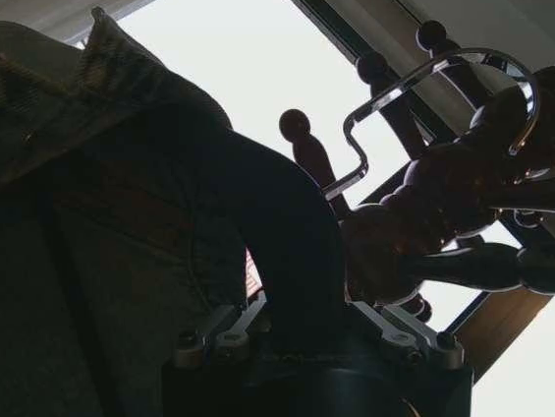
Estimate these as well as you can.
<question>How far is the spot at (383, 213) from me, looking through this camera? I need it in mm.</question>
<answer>318 millimetres</answer>
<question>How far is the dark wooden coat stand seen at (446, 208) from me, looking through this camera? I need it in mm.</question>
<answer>319 millimetres</answer>
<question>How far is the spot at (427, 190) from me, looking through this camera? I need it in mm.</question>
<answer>325 millimetres</answer>
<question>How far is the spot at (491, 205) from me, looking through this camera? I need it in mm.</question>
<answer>311 millimetres</answer>
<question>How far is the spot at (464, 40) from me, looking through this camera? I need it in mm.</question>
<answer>1150 millimetres</answer>
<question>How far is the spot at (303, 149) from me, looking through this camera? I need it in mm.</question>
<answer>347 millimetres</answer>
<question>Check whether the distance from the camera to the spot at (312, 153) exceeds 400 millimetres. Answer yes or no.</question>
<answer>No</answer>
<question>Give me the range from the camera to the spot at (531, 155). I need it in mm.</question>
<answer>328 millimetres</answer>
